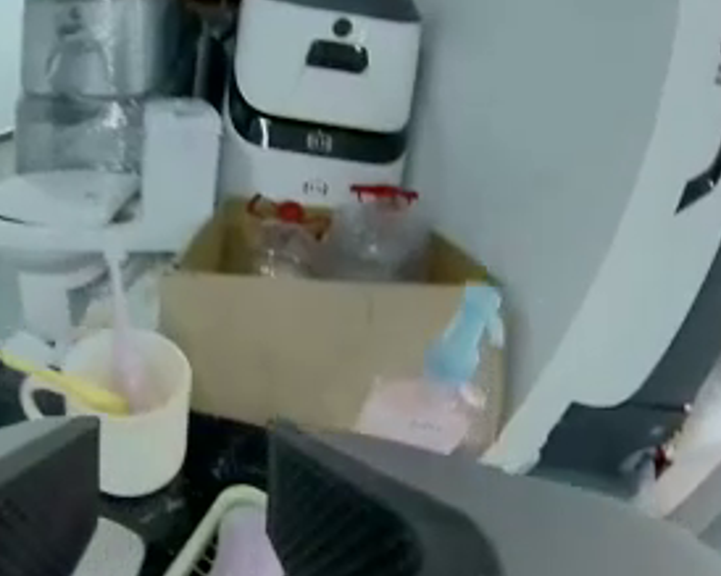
Input: i need the depth for the cardboard box at pixel <324, 311>
Reply in plain English.
Output: It's about 24.0 inches away.
Input: Pixel <9, 124> and the white mug at pixel <132, 411>: which of them is farther from the lens? Reply in plain English.
Output: That would be pixel <9, 124>.
Input: How far is pixel <48, 53> from where the picture was taken? Reply in plain English.
Output: The depth is 32.8 inches.
Input: Which has the larger depth value, pixel <248, 443> or pixel <406, 243>? Reply in plain English.
Output: I think pixel <406, 243>.
Input: Depth reading at pixel <298, 527>? Reply in plain English.
Output: Roughly 4.0 inches.
